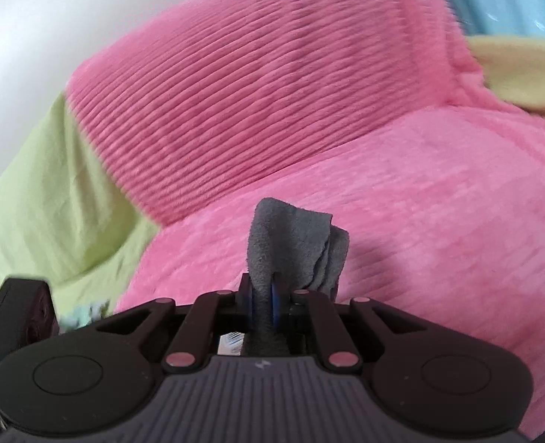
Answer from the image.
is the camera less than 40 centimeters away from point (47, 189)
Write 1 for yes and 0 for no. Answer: 0
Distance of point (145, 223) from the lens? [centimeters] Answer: 63.5 centimeters
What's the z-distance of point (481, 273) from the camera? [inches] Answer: 7.3 inches
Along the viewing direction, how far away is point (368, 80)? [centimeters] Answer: 42.9 centimeters
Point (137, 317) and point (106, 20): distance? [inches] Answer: 31.4 inches
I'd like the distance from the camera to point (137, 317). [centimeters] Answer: 7.4 centimeters
